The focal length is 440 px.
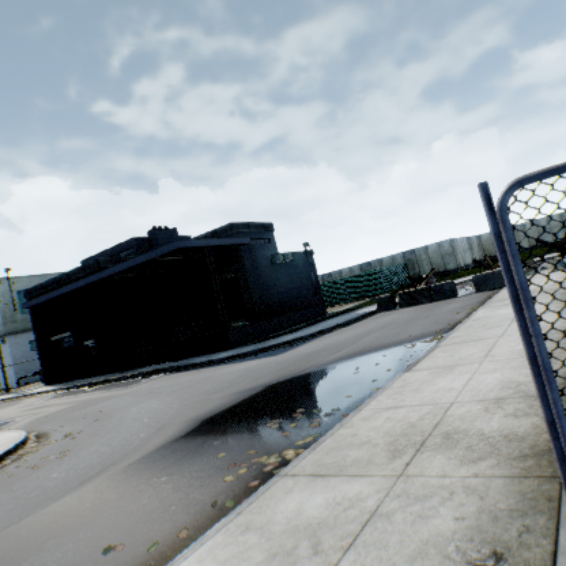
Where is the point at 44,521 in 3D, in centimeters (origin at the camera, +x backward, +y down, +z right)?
(-611, 307, -301)

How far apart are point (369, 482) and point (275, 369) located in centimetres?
963

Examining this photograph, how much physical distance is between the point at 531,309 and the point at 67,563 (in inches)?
195

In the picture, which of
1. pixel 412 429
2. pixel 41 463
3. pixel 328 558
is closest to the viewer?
pixel 328 558

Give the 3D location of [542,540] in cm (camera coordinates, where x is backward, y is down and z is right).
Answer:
(-257, 156, 158)

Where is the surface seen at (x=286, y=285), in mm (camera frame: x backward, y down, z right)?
(-29584, 175, 417)

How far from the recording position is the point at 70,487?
730 cm

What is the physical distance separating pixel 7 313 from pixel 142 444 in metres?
39.8

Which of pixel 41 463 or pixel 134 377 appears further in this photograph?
pixel 134 377

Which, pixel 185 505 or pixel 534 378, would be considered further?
pixel 185 505

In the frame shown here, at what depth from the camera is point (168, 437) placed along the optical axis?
8.76 meters

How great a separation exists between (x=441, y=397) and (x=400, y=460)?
179 cm

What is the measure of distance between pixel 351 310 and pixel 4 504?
74.1ft

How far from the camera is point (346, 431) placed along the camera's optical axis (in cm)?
551

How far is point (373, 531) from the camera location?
3225mm

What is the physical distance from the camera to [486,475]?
3.48 m

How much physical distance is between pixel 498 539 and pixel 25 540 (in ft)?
17.9

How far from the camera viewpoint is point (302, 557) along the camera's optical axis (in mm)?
3190

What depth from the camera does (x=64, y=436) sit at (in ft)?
39.4

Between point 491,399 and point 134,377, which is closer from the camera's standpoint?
point 491,399

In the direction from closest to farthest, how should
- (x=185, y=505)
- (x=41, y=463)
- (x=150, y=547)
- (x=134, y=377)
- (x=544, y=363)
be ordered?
(x=544, y=363)
(x=150, y=547)
(x=185, y=505)
(x=41, y=463)
(x=134, y=377)

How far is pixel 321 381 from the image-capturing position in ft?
32.4

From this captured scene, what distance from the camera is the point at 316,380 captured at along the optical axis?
10.2 m
